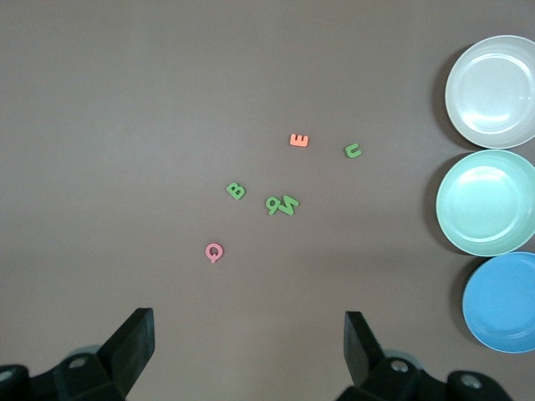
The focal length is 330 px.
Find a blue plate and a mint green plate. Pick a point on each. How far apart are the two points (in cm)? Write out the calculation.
Blue plate: pixel (498, 300), depth ≈ 61.6 cm
Mint green plate: pixel (486, 198), depth ≈ 60.8 cm
Difference across the image ≈ 19.8 cm
Depth difference = 61.6 - 60.8 = 0.8 cm
Straight-line distance = √(difference across the image² + depth difference²) = √(19.8² + 0.8²) = 19.8 cm
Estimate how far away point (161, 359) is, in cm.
66.1
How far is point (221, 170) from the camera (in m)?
0.62
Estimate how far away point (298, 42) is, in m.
0.60
